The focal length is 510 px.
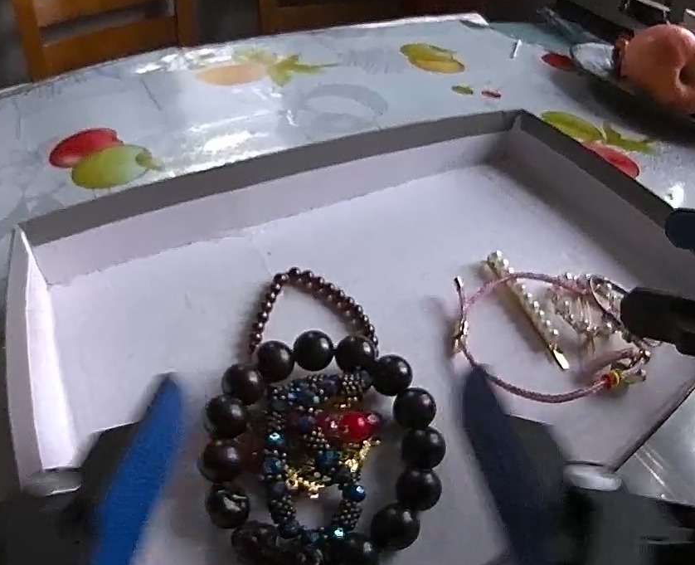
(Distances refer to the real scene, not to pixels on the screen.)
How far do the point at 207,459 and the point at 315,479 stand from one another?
34 millimetres

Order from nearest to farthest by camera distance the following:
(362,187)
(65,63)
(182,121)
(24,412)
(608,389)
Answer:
(24,412)
(608,389)
(362,187)
(182,121)
(65,63)

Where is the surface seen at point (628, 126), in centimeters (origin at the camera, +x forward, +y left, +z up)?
(40.1, -25.8, 13.8)

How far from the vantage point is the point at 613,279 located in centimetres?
24.0

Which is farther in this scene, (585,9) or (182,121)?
(585,9)

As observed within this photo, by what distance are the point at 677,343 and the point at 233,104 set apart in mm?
337

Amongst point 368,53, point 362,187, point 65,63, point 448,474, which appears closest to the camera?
point 448,474

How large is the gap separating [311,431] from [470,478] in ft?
0.19

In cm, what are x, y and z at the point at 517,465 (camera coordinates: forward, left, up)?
(8.2, -3.0, -3.2)

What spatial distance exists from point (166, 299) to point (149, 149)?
14.6 cm

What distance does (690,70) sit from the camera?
1.199 feet

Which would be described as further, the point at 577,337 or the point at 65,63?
the point at 65,63

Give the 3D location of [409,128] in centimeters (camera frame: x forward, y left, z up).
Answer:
(26.8, -3.4, 8.3)

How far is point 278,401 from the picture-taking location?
6.30 inches

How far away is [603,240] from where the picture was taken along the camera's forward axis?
263 millimetres

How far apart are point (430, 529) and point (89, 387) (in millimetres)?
132

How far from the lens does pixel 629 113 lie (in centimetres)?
42.6

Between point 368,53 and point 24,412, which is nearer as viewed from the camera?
point 24,412

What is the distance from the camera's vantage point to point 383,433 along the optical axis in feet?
0.57

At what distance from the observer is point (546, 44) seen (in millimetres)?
560

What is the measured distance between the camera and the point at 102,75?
404mm

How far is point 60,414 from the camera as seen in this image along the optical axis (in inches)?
6.21

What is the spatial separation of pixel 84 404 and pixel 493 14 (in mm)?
1363
